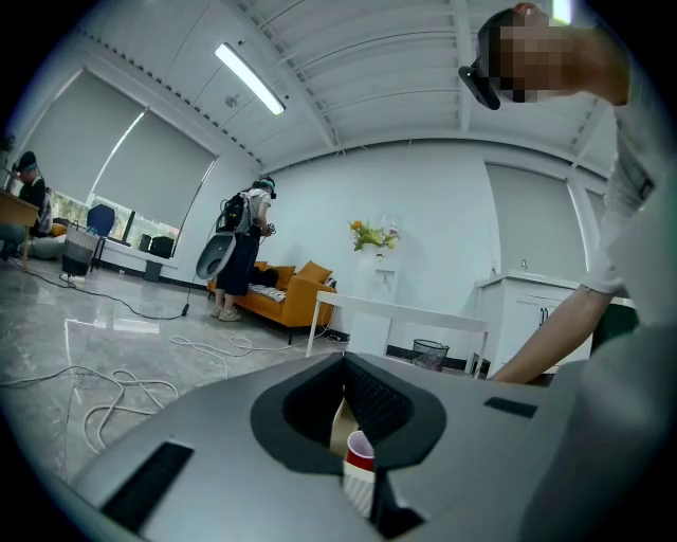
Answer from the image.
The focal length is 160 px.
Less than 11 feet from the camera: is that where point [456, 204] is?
Yes
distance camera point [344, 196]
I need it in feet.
Approximately 6.7 feet
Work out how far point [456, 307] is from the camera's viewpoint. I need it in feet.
Approximately 4.1 feet
